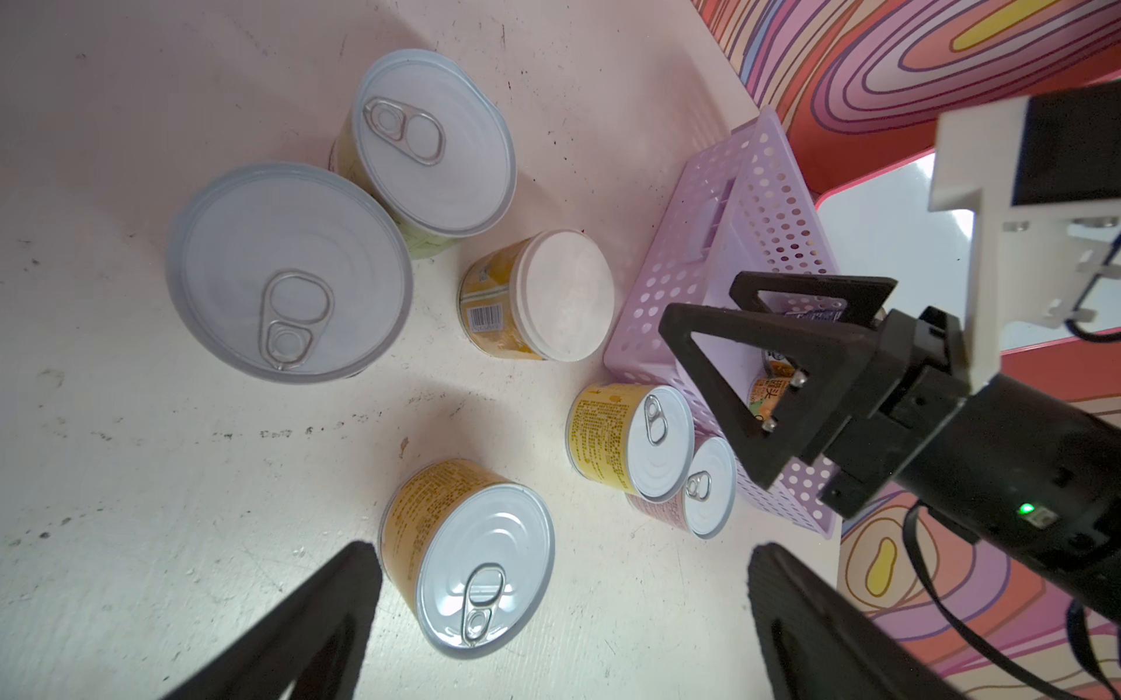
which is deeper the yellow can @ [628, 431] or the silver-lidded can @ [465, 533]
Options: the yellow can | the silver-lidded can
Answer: the yellow can
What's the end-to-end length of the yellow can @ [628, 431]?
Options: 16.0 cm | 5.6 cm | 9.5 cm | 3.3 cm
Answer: 9.5 cm
